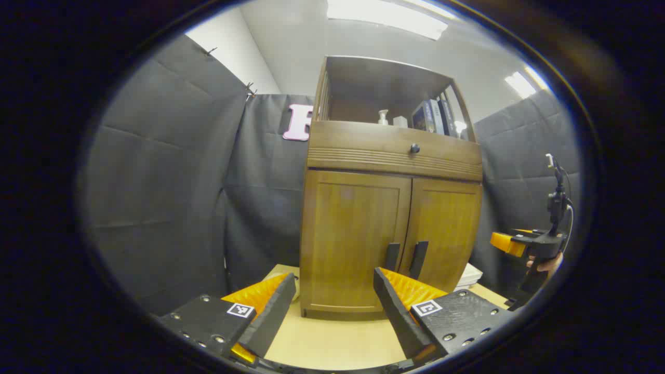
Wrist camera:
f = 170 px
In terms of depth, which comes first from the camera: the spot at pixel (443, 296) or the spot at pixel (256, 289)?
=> The spot at pixel (443, 296)
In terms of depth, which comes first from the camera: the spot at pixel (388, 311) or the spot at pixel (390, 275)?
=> The spot at pixel (388, 311)
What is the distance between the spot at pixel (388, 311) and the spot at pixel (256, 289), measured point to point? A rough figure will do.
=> 98 mm
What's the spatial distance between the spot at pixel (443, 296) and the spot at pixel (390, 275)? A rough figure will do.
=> 58 mm
